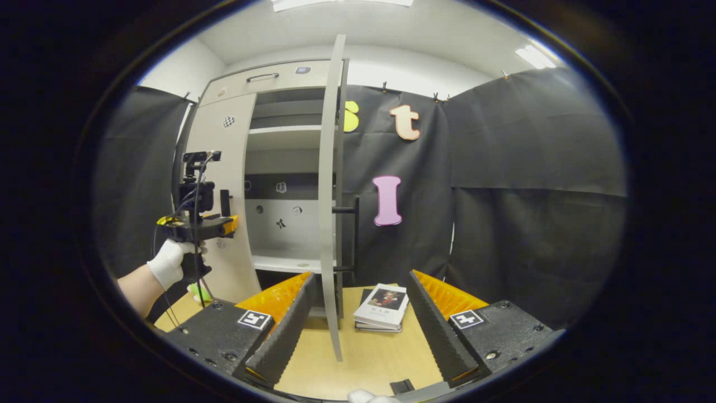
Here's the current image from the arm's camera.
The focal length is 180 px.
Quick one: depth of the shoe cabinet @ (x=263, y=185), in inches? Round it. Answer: 29
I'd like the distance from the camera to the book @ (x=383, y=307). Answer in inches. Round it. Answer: 24
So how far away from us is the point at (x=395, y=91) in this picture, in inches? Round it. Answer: 40
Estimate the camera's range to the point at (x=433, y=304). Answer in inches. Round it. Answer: 4
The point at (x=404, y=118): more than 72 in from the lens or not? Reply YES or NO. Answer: NO
